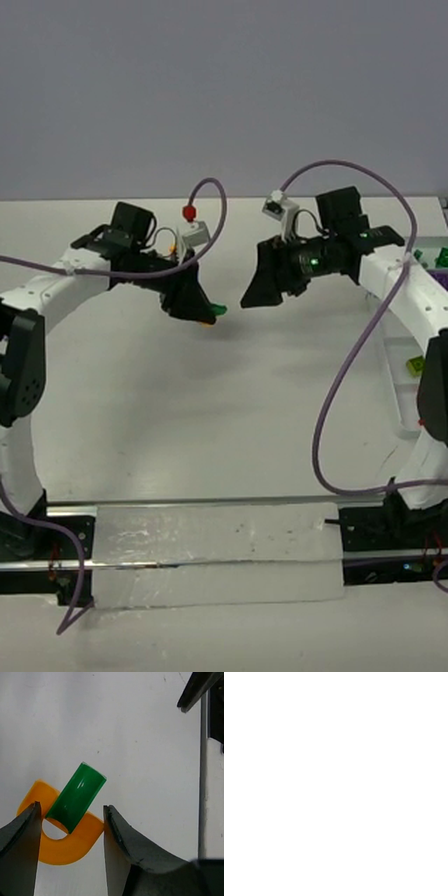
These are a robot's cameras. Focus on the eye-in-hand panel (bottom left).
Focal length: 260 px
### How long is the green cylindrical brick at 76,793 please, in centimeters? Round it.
3 cm.

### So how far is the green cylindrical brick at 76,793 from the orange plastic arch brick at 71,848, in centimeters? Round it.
4 cm.

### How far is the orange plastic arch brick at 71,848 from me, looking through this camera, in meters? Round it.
0.15 m.

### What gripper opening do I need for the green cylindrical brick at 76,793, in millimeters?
15 mm.

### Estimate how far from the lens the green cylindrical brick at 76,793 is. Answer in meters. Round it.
0.13 m.

